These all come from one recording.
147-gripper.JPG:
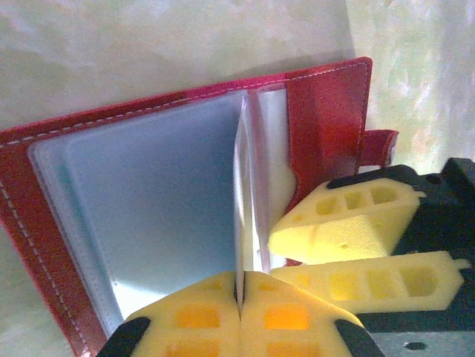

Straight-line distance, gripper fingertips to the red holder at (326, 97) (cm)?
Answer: That's about 8.7 centimeters.
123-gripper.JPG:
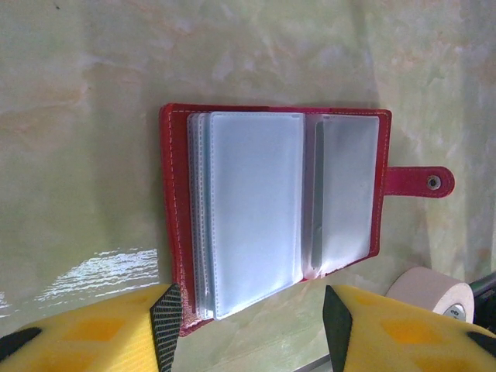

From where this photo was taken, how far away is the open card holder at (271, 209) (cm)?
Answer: Roughly 15.0 centimeters.
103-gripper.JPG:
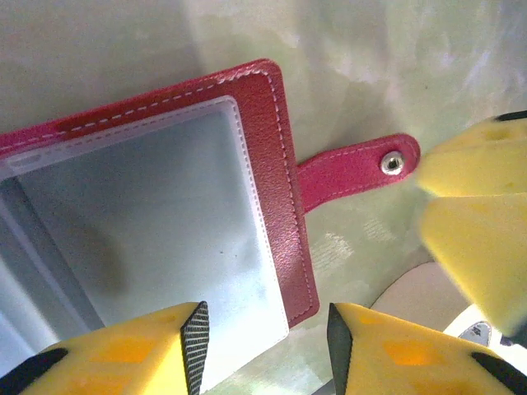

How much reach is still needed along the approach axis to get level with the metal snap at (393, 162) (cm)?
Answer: About 5.2 centimeters along the axis.
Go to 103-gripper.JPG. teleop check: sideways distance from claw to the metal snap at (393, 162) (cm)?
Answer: Something like 5.0 centimeters to the right.
